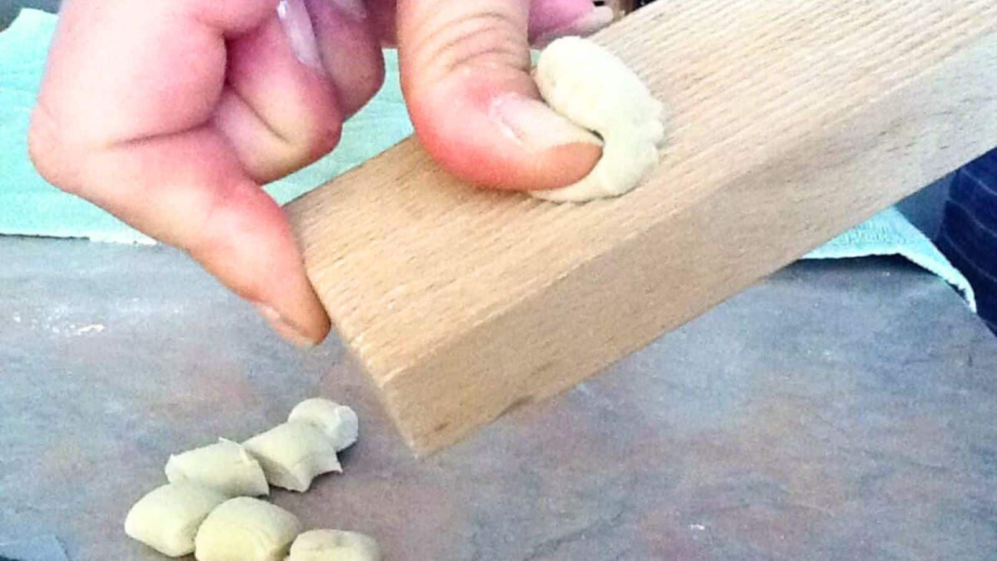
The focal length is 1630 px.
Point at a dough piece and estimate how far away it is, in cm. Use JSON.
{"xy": [602, 113], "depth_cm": 28.7}
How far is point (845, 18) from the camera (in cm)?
30.3
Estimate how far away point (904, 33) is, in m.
0.295
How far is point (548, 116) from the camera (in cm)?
29.6
